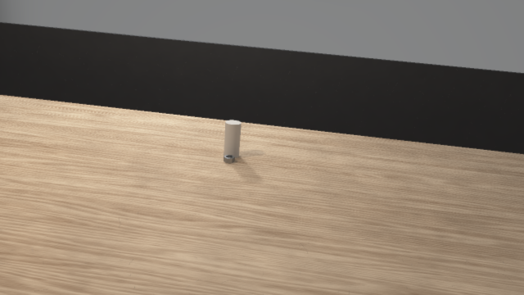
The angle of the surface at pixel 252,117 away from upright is 0 degrees.
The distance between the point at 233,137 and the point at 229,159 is 3.8 cm.
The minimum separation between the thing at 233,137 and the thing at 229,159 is 0.7 cm.
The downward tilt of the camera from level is 19 degrees.
